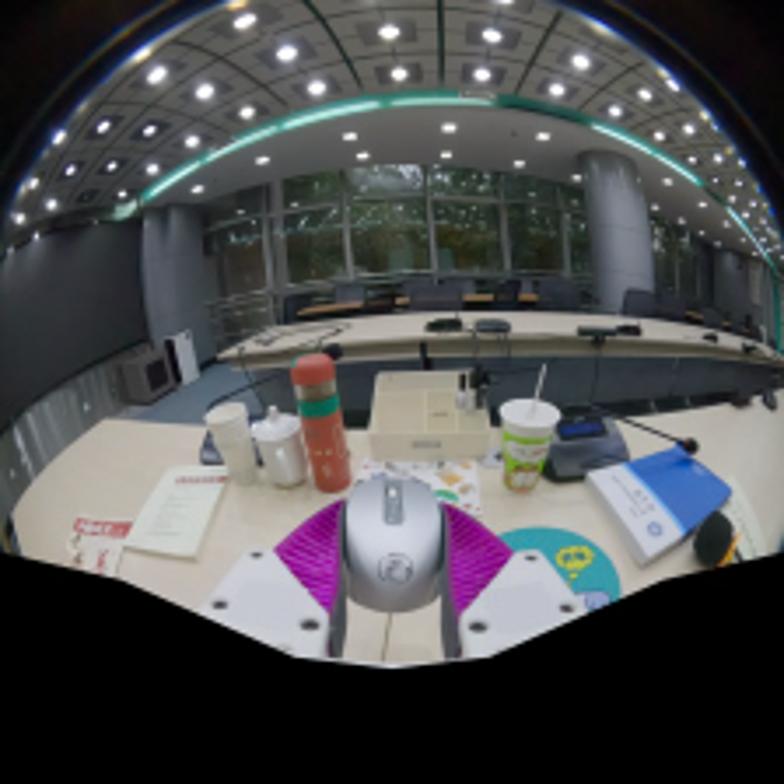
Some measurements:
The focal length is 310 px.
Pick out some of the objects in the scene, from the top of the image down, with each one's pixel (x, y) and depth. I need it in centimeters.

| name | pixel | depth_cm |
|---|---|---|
| red thermos bottle | [313, 376] | 42.1 |
| beige desk organizer | [414, 418] | 58.1 |
| white paper cup | [229, 421] | 46.1 |
| white paper cup | [526, 425] | 38.3 |
| white lidded mug | [281, 442] | 45.6 |
| white paper cup | [239, 453] | 48.8 |
| white booklet | [176, 516] | 39.8 |
| teal round mouse pad | [582, 565] | 28.2 |

